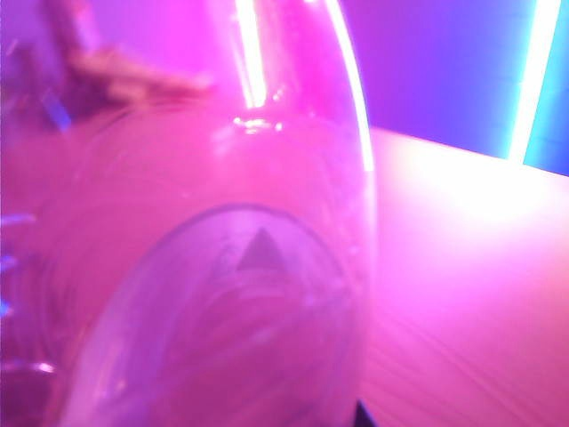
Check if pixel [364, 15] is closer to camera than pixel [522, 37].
No.
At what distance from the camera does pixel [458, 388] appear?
0.9 ft.
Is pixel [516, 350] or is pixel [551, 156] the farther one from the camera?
Pixel [551, 156].
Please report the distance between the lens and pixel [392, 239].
1.4 ft.
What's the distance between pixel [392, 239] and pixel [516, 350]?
0.5 ft.
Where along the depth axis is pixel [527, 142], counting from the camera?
5.4 ft.
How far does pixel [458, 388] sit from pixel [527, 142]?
5.4 ft.
